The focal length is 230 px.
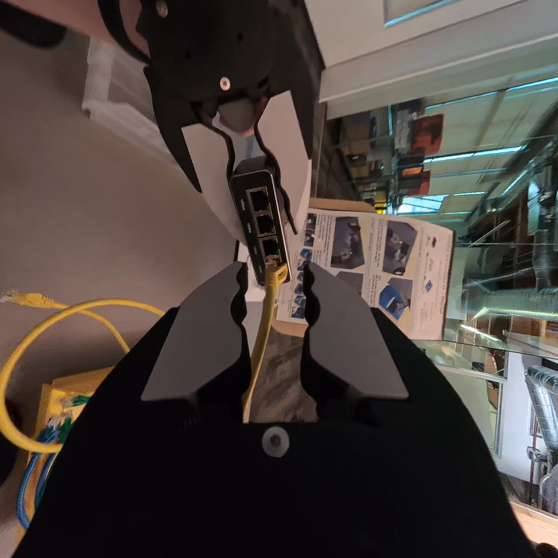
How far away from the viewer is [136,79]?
1.226 ft

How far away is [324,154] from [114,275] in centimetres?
356.1

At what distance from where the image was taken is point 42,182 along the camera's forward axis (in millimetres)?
290

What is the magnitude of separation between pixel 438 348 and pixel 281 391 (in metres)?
3.577

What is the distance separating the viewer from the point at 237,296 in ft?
0.331

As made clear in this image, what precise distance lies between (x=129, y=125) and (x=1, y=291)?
0.845 ft

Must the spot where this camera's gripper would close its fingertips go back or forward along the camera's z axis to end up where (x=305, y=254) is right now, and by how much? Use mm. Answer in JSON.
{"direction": "forward", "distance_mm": 422}

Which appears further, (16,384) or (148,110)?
(148,110)

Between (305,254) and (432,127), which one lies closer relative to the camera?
(305,254)

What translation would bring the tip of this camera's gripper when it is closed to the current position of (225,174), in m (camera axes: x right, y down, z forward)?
(-0.036, -0.066, 0.018)

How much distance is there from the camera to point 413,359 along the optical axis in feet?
0.240

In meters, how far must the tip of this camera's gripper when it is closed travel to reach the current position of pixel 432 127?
4.389

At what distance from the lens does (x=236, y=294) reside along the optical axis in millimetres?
101

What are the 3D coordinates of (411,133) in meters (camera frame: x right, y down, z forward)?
(1.959, -2.148, 3.457)

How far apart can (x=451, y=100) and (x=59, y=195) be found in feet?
15.512

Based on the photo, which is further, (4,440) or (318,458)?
(4,440)

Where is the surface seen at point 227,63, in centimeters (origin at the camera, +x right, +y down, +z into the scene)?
(-2.9, -12.2, 13.2)

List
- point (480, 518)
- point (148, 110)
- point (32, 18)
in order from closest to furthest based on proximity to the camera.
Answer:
point (480, 518) < point (32, 18) < point (148, 110)

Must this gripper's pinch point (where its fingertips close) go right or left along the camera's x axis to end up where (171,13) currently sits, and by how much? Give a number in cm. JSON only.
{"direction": "left", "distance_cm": 5.5}

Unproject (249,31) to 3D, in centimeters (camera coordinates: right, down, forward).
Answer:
(-1.6, -13.4, 12.7)

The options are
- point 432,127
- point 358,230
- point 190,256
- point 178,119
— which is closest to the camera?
point 178,119

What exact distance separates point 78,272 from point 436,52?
367.0cm

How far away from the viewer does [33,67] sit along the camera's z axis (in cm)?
27.5

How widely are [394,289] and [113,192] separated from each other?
1.891 feet

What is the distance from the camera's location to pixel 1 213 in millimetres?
263

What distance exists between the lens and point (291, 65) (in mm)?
137

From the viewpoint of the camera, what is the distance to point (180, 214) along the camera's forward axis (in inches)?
18.41
